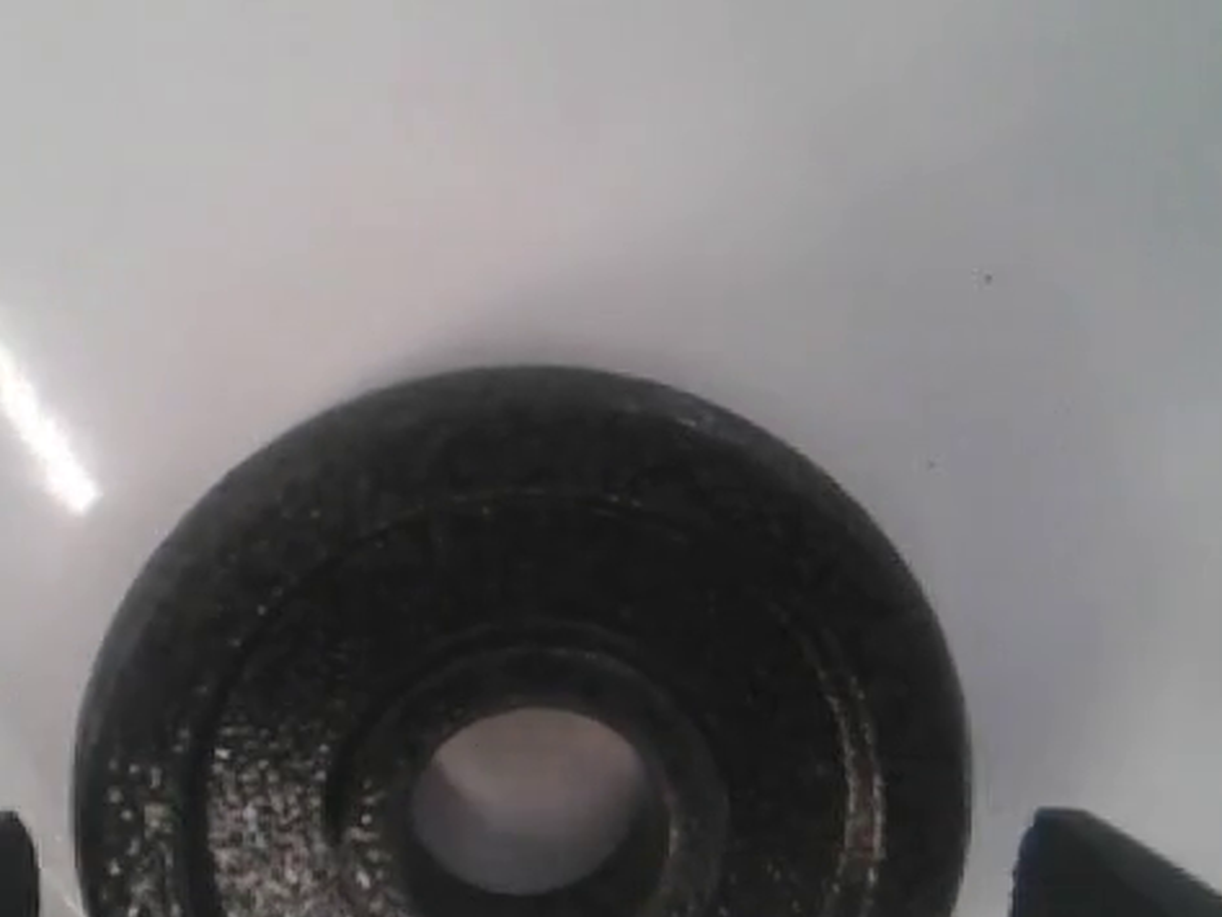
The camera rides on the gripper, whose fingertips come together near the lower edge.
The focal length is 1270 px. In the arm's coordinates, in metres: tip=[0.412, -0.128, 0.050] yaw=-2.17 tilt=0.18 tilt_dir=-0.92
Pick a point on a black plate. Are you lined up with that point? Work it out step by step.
Black plate: pixel (523, 789)
Going straight down, the gripper lands at: (514, 804)
Offset right in the image: about 0.001 m
Offset up in the image: about 0.002 m
Image right, in the arm's axes = (cos(yaw), sin(yaw)) = (cos(-2.17), sin(-2.17)) = (-0.564, -0.826)
Image up, in the arm's axes = (-sin(yaw), cos(yaw)) = (0.826, -0.564)
Move = offset right * image right + offset up * image up = 0.001 * (-0.564, -0.826) + 0.002 * (0.826, -0.564) = (0.001, -0.002) m
New position = tip + move = (0.412, -0.128) + (0.001, -0.002) = (0.413, -0.130) m
Distance to move = sqrt(0.001^2 + (-0.002)^2) = 0.002 m
Lined up (within 0.02 m)? 0.002 < 0.02, so yes
